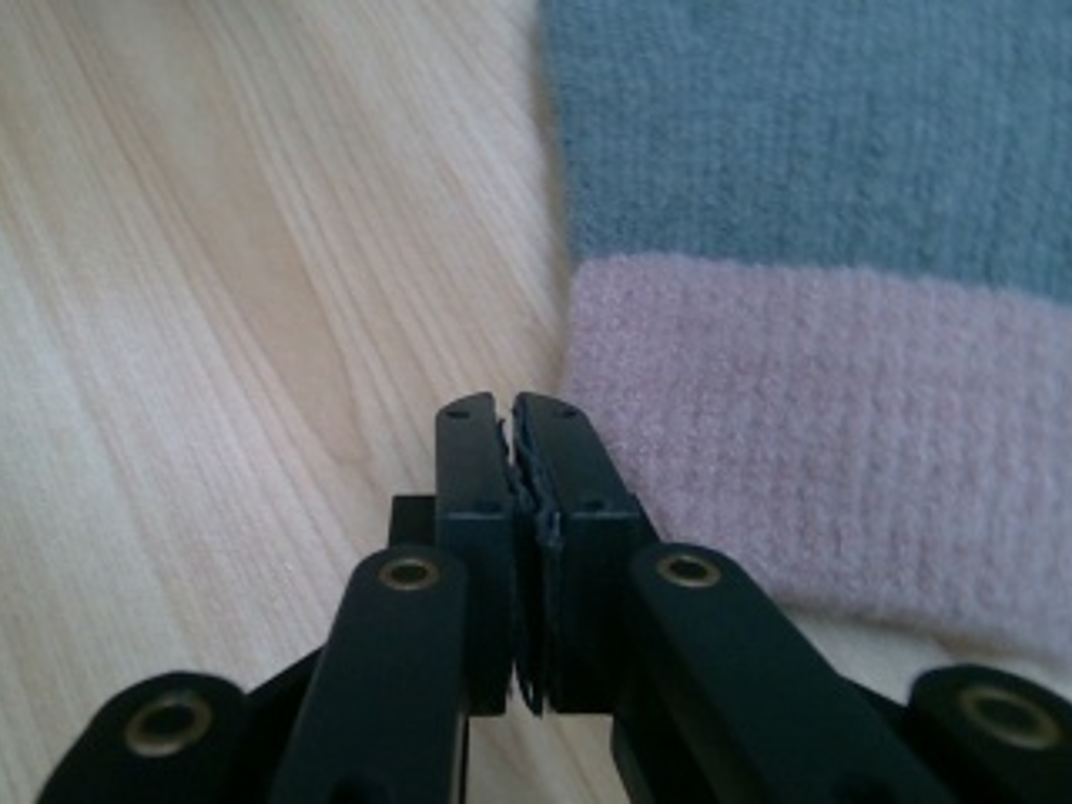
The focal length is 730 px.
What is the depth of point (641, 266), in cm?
11.5
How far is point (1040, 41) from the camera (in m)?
0.125
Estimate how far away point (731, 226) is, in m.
0.115
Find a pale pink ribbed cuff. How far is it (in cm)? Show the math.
Location: (872, 427)
Edge pixels: (816, 604), (891, 277)
Size in pixels = sqrt((891 - 816)^2 + (604 - 277)^2) = 335 px
Actual size: about 5.0 cm
Depth = focal length * actual size / size in pixels = 730 * 5.0 / 335 = 10.9 cm
